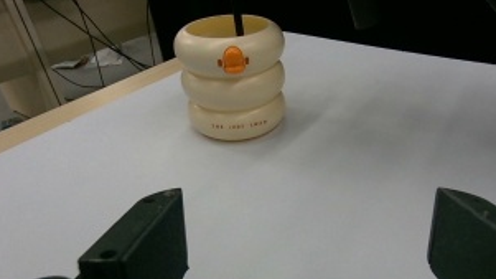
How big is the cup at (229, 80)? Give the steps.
Physical size ≈ 12.8 cm
Endpoints: (229, 15), (229, 139)
Size in pixels = 139 - 15 = 124 px
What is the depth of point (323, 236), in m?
0.257
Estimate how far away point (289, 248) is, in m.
0.249
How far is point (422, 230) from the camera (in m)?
0.261
